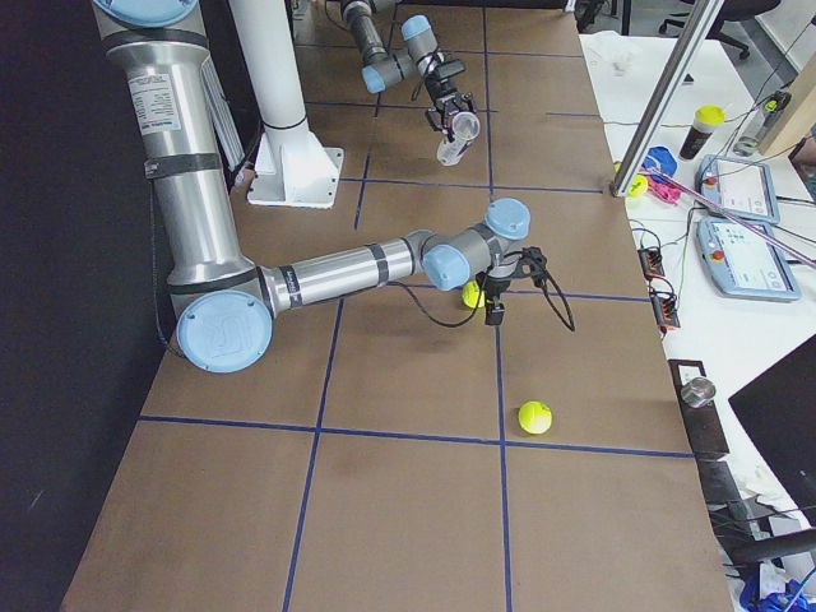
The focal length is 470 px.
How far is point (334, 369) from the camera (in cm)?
110.6
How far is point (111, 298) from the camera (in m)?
1.044
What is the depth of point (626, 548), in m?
0.891
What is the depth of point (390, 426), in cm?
102.6
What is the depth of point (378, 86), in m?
1.364
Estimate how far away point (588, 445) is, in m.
1.004
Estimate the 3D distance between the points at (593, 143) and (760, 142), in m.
0.672
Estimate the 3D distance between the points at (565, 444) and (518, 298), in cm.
38.4
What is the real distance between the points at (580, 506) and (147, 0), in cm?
105.2
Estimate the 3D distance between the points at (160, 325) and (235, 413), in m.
0.438
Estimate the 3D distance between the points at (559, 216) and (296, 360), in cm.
85.9
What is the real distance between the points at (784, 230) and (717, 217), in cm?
22.4
